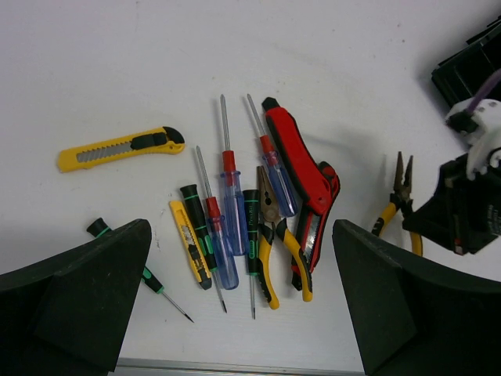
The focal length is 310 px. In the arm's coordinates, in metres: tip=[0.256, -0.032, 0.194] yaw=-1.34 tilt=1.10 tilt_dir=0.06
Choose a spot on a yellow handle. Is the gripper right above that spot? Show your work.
Yellow handle: at (196, 258)
Spot straight below the gripper: (192, 239)
Error right in the picture ≈ 0.004 m
Error up in the picture ≈ -0.019 m
Picture right, in the arm's axes = (cos(yaw), sin(yaw)) = (cos(-1.34), sin(-1.34)) = (0.229, -0.973)
Picture up, in the arm's axes = (-sin(yaw), cos(yaw)) = (0.973, 0.229)
Move = error right * picture right + error up * picture up = 0.004 * (0.229, -0.973) + (-0.019) * (0.973, 0.229) = (-0.018, -0.008) m
New position = tip + move = (0.256, -0.032) + (-0.018, -0.008) = (0.238, -0.040) m
Distance to move = sqrt((-0.018)^2 + (-0.008)^2) = 0.01970 m
Lined up (within 0.02 m)? 0.01970 < 0.02, so yes
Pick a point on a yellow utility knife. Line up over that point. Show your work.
Yellow utility knife: at (166, 140)
Spot straight below the gripper: (192, 239)
Error right in the picture ≈ -0.032 m
Error up in the picture ≈ 0.104 m
Picture right, in the arm's axes = (cos(yaw), sin(yaw)) = (cos(-1.34), sin(-1.34)) = (0.229, -0.973)
Picture up, in the arm's axes = (-sin(yaw), cos(yaw)) = (0.973, 0.229)
Move = error right * picture right + error up * picture up = -0.032 * (0.229, -0.973) + 0.104 * (0.973, 0.229) = (0.094, 0.055) m
New position = tip + move = (0.256, -0.032) + (0.094, 0.055) = (0.350, 0.023) m
Distance to move = sqrt(0.094^2 + 0.055^2) = 0.109 m
Lined up before the move (within 0.02 m)? 0.109 >= 0.02, so no
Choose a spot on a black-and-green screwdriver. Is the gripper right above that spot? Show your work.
Black-and-green screwdriver: at (98, 229)
Spot straight below the gripper: (192, 239)
Error right in the picture ≈ -0.092 m
Error up in the picture ≈ 0.009 m
Picture right, in the arm's axes = (cos(yaw), sin(yaw)) = (cos(-1.34), sin(-1.34)) = (0.229, -0.973)
Picture up, in the arm's axes = (-sin(yaw), cos(yaw)) = (0.973, 0.229)
Move = error right * picture right + error up * picture up = -0.092 * (0.229, -0.973) + 0.009 * (0.973, 0.229) = (-0.012, 0.092) m
New position = tip + move = (0.256, -0.032) + (-0.012, 0.092) = (0.244, 0.060) m
Distance to move = sqrt((-0.012)^2 + 0.092^2) = 0.093 m
Lined up (within 0.02 m)? 0.093 >= 0.02, so no
